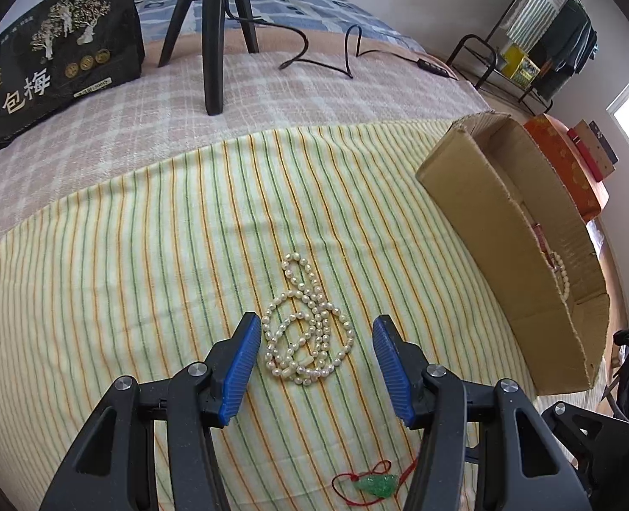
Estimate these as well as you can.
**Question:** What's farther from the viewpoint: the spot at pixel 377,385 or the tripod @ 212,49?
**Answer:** tripod @ 212,49

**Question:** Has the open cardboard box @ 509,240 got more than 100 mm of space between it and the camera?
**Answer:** yes

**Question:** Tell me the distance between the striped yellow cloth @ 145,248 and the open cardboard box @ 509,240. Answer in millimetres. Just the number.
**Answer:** 227

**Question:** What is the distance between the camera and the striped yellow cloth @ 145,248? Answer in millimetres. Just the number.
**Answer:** 125

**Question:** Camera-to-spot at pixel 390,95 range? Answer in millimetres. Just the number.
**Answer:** 255

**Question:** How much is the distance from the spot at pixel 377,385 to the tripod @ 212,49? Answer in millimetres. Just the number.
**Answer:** 268

